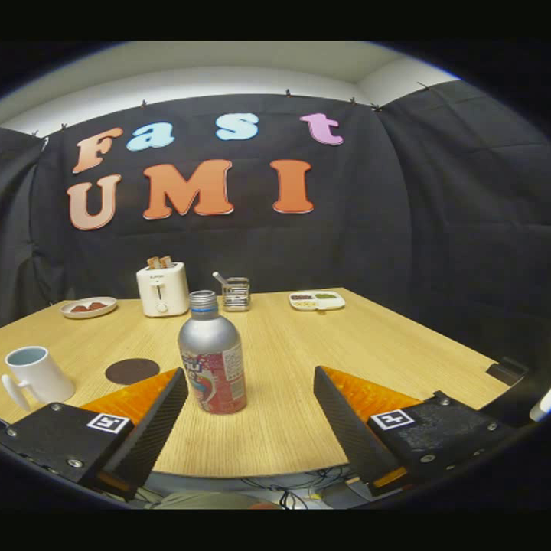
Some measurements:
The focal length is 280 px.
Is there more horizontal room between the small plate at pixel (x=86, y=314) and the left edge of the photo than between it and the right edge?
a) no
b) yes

a

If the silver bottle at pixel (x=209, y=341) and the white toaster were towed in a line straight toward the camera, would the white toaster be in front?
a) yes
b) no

b

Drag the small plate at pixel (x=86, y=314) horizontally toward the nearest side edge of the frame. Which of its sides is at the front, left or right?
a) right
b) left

b

